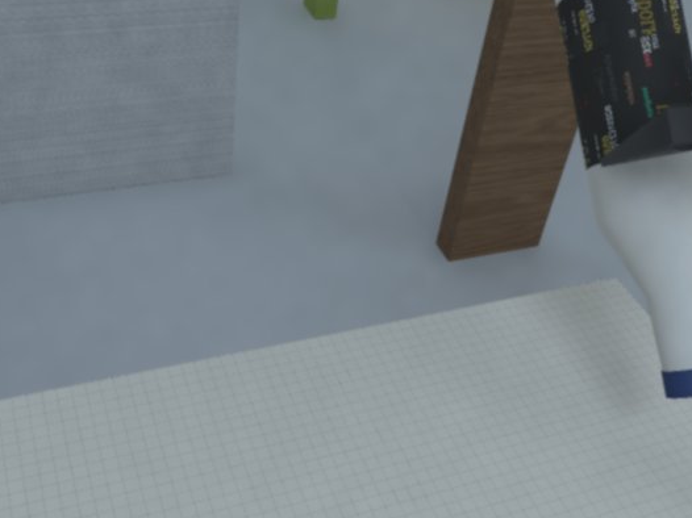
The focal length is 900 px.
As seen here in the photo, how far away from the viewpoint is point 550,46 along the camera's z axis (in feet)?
5.319

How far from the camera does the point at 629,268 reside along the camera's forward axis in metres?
0.566

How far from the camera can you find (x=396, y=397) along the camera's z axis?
637mm

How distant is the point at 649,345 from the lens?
70.9 cm

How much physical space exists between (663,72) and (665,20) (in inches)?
1.32

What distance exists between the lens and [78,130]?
6.030 ft

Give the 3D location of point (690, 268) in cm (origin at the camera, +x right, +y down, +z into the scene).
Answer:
(21.0, 0.6, 54.7)

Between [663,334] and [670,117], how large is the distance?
6.32 inches

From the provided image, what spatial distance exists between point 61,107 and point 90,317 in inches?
17.32

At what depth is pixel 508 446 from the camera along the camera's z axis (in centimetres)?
61.5

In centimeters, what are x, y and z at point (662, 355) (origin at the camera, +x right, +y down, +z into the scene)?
(19.8, 6.1, 56.1)

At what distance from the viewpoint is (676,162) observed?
1.755 ft

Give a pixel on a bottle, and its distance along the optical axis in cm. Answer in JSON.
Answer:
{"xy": [620, 95], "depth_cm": 54.3}

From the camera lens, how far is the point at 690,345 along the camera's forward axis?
0.550 metres
